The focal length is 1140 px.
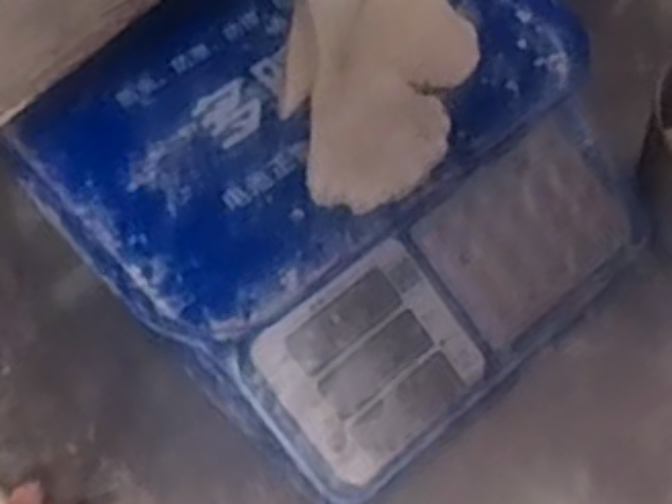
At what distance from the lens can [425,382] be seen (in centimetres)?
62.8

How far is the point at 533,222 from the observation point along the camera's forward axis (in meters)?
0.66

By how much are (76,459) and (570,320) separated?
28.9cm

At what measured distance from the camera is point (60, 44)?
0.42 metres

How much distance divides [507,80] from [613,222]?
11.1 centimetres

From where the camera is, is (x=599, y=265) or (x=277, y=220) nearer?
(x=277, y=220)

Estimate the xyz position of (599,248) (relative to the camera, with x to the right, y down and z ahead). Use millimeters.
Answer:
(157, -2, 671)

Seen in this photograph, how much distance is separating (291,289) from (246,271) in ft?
0.09

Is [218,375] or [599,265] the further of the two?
[599,265]

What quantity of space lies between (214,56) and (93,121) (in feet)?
0.26

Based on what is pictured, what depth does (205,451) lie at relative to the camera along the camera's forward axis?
64.2 cm

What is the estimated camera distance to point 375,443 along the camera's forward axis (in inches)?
24.24

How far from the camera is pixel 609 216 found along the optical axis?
2.207 feet

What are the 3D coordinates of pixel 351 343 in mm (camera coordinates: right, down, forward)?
(9, 49, 619)

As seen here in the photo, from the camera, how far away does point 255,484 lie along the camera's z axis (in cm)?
63.1

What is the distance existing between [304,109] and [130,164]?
98 millimetres

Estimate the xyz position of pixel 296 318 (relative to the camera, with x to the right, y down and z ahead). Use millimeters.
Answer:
(-21, 35, 609)

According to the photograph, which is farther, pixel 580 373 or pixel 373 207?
pixel 580 373

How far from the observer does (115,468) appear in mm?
645

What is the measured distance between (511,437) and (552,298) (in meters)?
0.08

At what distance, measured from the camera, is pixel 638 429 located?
0.65m
